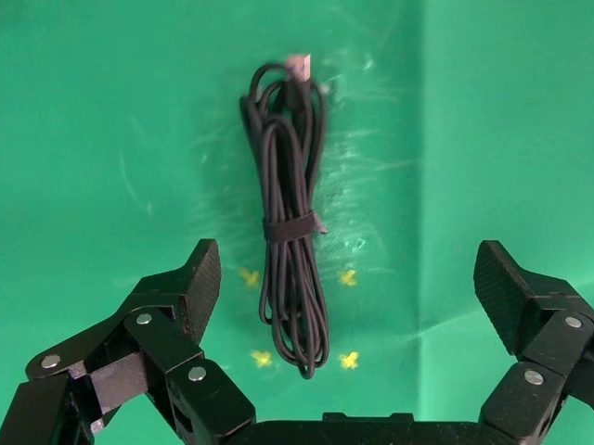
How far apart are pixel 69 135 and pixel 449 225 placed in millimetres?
247

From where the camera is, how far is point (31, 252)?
0.288 m

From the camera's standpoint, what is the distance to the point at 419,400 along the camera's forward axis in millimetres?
281

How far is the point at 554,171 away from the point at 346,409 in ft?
0.700

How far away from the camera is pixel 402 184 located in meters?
0.246

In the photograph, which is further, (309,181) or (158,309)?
(309,181)

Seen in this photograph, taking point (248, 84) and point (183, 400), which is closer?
point (183, 400)

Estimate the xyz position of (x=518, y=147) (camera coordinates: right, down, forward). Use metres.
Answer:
(0.132, -0.045, 0.231)

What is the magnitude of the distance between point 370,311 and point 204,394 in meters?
0.200

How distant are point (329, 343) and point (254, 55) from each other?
0.187 metres

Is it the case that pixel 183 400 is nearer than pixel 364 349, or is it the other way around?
pixel 183 400

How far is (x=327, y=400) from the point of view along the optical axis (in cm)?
29.1

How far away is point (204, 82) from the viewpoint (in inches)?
9.73

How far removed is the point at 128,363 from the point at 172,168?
17.6 centimetres

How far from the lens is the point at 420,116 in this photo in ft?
0.770

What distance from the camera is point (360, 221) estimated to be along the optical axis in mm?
255

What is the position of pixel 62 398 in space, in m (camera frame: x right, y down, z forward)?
(-0.048, 0.036, 0.086)

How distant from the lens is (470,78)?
226 mm

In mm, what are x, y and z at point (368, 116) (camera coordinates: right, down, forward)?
(43, -63, 239)

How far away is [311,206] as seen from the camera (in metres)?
0.249

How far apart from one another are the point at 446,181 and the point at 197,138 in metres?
0.156

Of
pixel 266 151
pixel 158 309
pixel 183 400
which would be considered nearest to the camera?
pixel 183 400

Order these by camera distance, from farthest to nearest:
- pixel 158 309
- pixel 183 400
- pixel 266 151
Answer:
1. pixel 266 151
2. pixel 158 309
3. pixel 183 400
